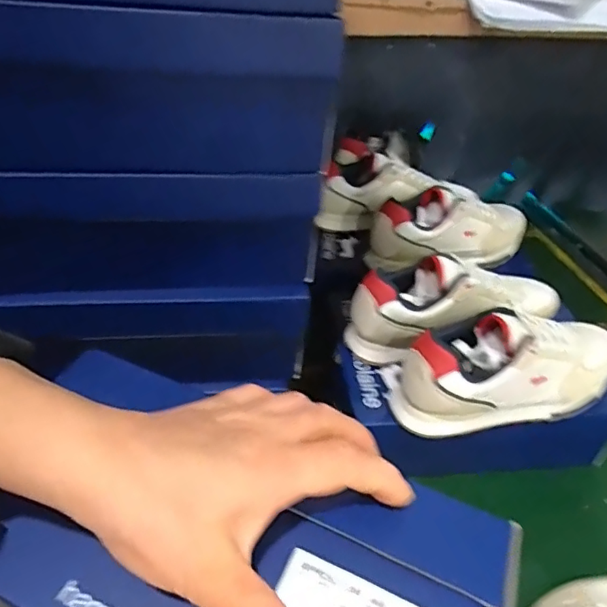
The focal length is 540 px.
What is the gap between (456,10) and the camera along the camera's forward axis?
75.2cm

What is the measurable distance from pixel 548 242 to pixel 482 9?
1.846ft

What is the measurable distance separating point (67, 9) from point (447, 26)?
0.58 metres

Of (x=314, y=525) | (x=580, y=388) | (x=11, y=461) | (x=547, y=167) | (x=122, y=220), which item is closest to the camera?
(x=11, y=461)

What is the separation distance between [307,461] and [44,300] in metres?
0.37

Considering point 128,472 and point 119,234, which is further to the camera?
point 119,234

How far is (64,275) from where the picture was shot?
49.9 centimetres

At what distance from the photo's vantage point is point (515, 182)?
3.502 feet

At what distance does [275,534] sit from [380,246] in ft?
1.88

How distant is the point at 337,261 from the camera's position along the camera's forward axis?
0.84 meters

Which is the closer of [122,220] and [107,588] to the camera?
[107,588]

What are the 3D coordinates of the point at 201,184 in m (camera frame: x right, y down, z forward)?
(-0.085, -0.099, 0.451)

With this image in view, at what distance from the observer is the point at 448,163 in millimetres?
927

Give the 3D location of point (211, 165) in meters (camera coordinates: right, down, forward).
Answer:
(-0.076, -0.114, 0.445)

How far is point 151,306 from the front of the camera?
0.51 m

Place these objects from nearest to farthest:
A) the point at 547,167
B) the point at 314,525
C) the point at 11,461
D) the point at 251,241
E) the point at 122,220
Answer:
the point at 11,461
the point at 314,525
the point at 122,220
the point at 251,241
the point at 547,167

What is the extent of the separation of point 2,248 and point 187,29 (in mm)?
248

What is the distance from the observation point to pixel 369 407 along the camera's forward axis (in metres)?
0.62

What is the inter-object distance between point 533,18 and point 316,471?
29.15 inches

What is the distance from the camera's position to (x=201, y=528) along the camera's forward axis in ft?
0.66

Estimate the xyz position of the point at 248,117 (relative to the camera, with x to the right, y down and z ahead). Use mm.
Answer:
(-43, -147, 425)

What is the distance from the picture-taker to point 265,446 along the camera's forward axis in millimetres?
225

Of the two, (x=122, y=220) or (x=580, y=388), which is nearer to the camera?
(x=122, y=220)
